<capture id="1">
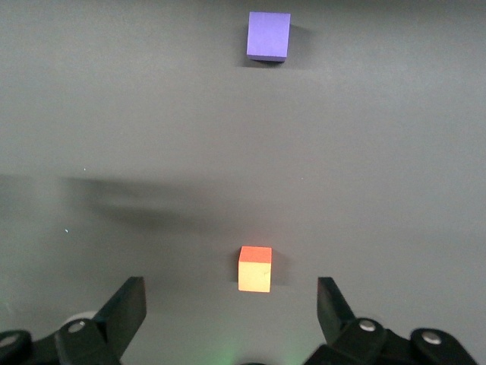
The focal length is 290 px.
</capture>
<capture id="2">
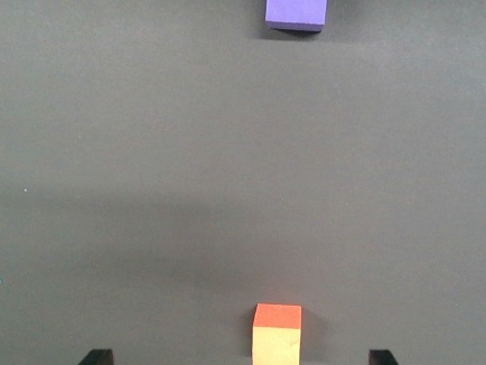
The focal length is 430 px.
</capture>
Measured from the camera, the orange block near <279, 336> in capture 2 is 526 mm away.
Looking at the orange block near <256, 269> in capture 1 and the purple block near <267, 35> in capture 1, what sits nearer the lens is the purple block.
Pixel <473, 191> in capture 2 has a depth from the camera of 514 mm.
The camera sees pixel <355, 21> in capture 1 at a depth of 468 mm.
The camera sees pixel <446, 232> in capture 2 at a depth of 529 mm.
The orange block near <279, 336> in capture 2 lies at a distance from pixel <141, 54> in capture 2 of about 383 mm.
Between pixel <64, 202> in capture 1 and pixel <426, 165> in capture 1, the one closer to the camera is pixel <426, 165> in capture 1.
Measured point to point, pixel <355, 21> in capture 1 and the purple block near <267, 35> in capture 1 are 155 mm apart.
